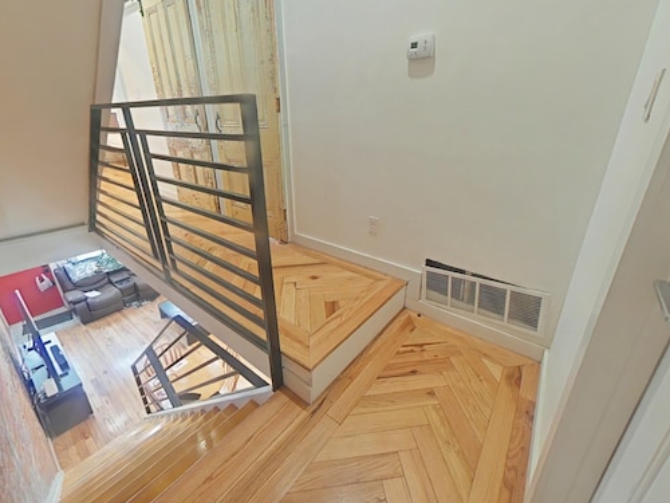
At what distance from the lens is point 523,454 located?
3.86ft

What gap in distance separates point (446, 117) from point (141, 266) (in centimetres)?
238

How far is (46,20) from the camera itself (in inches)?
52.2

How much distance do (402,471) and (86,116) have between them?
2.50m

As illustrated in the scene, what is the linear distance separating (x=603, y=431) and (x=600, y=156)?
1027mm

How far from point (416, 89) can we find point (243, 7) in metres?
1.50

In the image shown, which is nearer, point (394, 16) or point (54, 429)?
point (394, 16)

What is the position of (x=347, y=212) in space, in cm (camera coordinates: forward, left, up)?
(212, -9, 28)

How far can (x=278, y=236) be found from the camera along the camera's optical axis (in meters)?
2.60

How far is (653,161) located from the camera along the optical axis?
1.62ft

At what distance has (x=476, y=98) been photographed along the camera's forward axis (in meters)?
1.37

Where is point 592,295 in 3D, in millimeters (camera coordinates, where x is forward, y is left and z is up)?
(829, -705, -116)

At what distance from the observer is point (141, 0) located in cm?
299

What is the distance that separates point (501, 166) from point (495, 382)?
1.01m

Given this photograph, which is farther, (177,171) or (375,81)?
(177,171)

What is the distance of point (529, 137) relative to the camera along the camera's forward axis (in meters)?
1.29

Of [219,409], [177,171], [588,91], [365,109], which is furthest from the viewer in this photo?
[177,171]

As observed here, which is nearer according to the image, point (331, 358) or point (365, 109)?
point (331, 358)

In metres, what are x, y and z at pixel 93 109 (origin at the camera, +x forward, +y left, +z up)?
(1.85, 1.46, 0.87)

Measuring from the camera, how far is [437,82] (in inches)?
57.3

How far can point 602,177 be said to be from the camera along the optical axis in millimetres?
1177

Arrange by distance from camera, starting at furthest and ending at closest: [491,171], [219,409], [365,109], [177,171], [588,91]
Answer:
[177,171]
[219,409]
[365,109]
[491,171]
[588,91]

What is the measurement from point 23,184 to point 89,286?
445 centimetres
